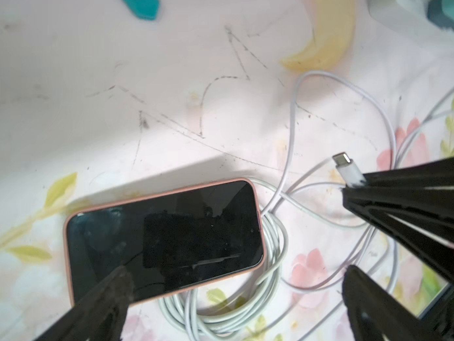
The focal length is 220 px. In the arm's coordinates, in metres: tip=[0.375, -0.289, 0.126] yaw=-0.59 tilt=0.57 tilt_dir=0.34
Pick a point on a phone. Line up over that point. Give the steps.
Phone: pixel (164, 234)
Where the gripper would land: (197, 216)
Gap right in the picture ≈ -0.025 m
Gap up in the picture ≈ -0.011 m
Picture right, in the arm's axes = (cos(yaw), sin(yaw)) = (cos(-0.59), sin(-0.59)) = (0.831, -0.556)
Picture up, in the arm's axes = (-sin(yaw), cos(yaw)) = (0.556, 0.831)
Move = gap right × picture right + gap up × picture up = -0.025 × (0.831, -0.556) + (-0.011) × (0.556, 0.831) = (-0.027, 0.005) m
Target = tip + move = (0.375, -0.289) + (-0.027, 0.005) = (0.348, -0.284) m
Distance to move = √((-0.027)² + 0.005²) = 0.027 m
Already lined up (within 0.02 m)? 0.027 ≥ 0.02, so no
